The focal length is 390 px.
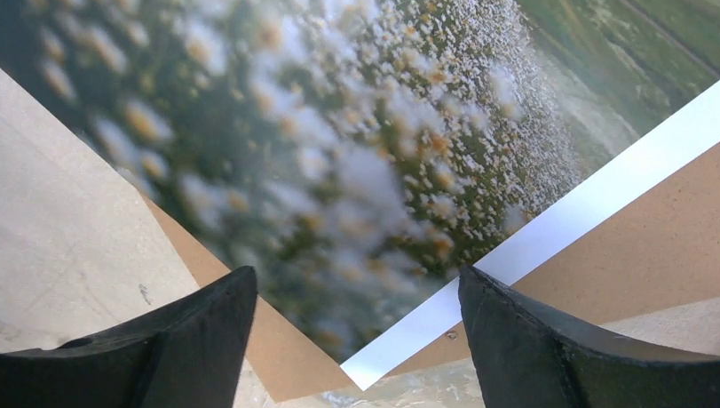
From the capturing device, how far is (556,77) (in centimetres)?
12.1

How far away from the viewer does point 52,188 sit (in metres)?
0.186

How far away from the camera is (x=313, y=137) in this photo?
145 millimetres

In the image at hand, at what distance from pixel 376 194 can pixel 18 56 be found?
0.526 feet

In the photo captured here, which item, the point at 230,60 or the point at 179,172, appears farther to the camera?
the point at 179,172

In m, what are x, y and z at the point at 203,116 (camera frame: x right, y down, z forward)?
(-0.061, -0.034, 0.151)

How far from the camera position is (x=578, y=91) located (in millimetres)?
122

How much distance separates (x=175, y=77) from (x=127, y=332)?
4.10 inches

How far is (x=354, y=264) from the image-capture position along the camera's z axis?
6.33 inches

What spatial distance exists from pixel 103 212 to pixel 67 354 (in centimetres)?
15.3

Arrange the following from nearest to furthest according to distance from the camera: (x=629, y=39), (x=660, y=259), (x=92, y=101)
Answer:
(x=629, y=39), (x=660, y=259), (x=92, y=101)

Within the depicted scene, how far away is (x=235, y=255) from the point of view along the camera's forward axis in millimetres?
171

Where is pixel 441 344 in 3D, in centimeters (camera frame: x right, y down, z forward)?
(3.6, 6.3, 17.1)

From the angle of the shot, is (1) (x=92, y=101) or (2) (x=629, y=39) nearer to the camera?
(2) (x=629, y=39)

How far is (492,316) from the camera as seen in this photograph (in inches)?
4.38

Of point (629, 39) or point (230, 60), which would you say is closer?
point (629, 39)

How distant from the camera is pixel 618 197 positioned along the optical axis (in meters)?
0.131

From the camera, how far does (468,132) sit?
0.133 meters

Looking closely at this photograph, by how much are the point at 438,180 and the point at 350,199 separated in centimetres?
3.4

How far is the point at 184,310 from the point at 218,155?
0.253ft

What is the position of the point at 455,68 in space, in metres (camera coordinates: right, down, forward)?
(0.031, -0.044, 0.126)

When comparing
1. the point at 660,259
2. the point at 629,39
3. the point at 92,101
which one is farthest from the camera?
the point at 92,101

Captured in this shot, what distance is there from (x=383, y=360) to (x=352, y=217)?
0.071 metres
